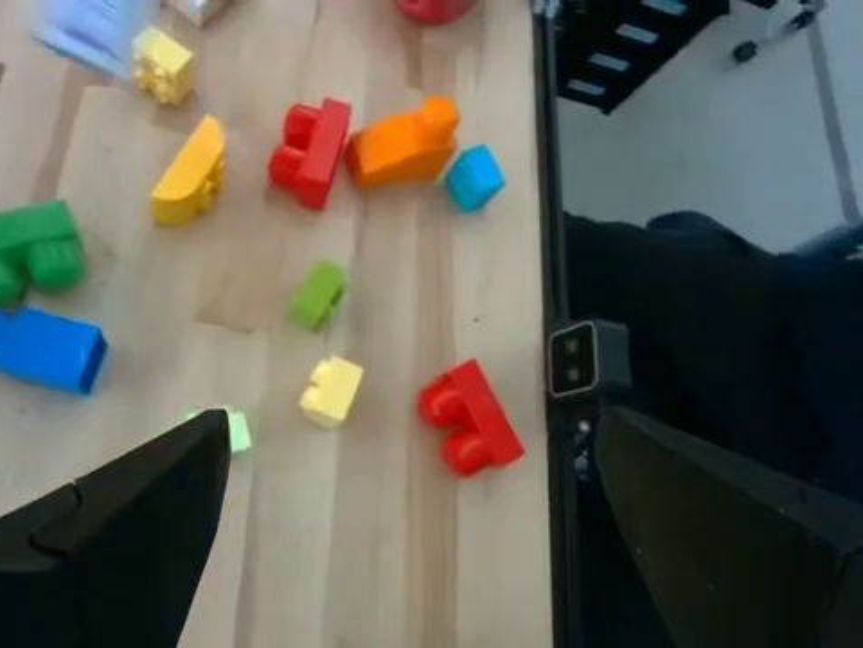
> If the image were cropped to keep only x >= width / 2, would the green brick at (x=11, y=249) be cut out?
yes
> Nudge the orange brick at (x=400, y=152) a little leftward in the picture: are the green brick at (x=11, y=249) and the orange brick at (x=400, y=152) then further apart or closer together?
closer together
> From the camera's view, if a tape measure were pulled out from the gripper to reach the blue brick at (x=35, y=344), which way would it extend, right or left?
left
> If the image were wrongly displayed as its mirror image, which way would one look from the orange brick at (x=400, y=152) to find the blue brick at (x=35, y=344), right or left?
right
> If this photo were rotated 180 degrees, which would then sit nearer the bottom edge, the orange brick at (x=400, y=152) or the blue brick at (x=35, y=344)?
the orange brick
